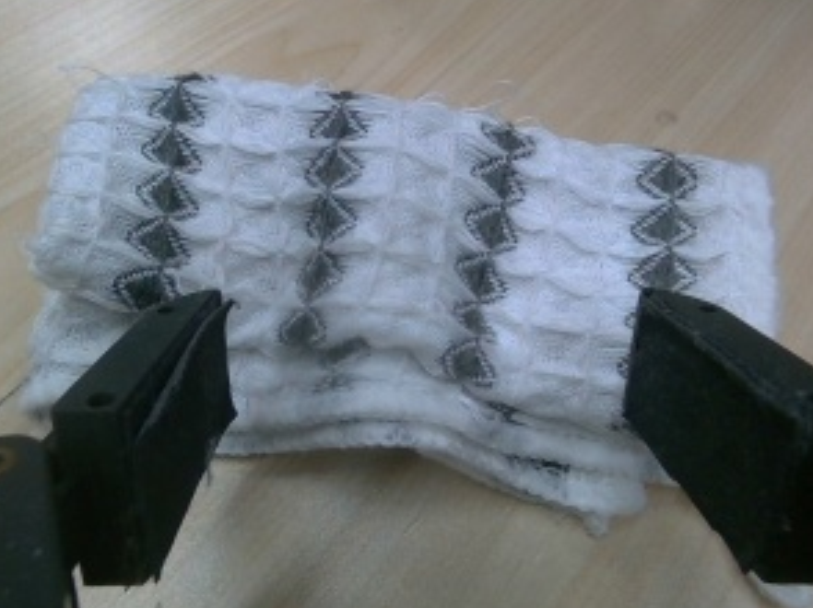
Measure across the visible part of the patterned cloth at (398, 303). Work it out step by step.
True size ≈ 6.7 cm
Opposite edges: (370, 447), (439, 105)
Apparent size = sqrt((439 - 370)^2 + (447 - 105)^2) = 349 px
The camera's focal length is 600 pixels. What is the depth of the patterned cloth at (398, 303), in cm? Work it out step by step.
Depth = focal length * true size / apparent size = 600 * 6.7 / 349 = 11.5 cm
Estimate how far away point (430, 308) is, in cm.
10.7
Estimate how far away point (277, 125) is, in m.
0.120
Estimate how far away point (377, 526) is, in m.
0.116
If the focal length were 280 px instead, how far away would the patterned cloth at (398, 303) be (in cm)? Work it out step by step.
Depth = focal length * true size / apparent size = 280 * 6.7 / 349 = 5.4 cm
